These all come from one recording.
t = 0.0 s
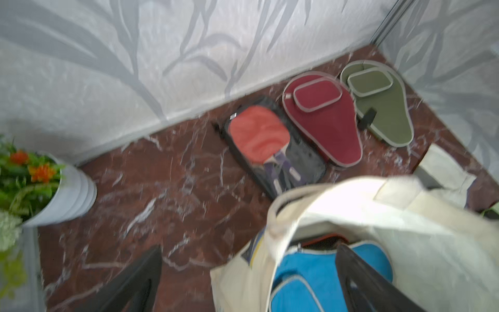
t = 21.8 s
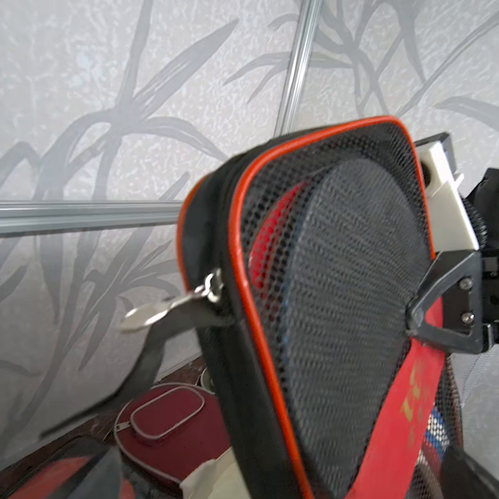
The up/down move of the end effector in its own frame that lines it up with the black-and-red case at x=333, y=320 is 18 mm up.
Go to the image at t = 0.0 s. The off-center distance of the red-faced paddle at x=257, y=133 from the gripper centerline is 25 mm to the right.
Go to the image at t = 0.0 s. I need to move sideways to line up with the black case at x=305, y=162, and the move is 147 mm to the right.
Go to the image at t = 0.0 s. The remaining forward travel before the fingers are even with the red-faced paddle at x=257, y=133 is 385 mm.
